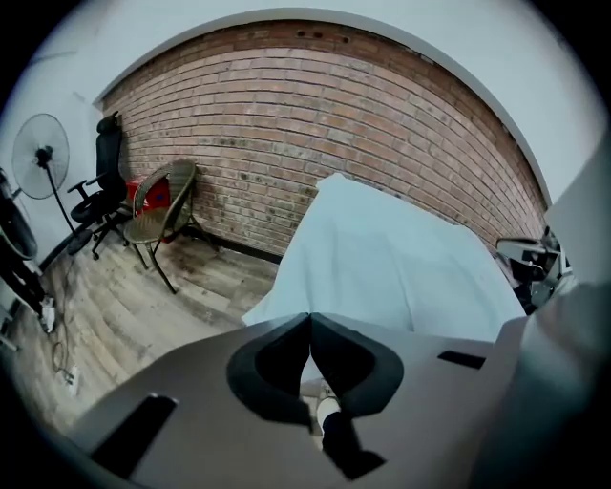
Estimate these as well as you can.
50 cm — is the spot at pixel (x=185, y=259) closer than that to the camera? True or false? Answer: False
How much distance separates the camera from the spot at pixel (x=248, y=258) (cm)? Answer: I'd estimate 104.4 cm.
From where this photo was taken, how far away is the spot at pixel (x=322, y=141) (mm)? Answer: Its depth is about 577 mm.
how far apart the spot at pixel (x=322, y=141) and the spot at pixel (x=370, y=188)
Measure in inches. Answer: ~12.2 in
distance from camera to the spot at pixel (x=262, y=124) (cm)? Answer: 55.6 cm, roughly.
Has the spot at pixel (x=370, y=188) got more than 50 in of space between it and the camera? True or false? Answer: False
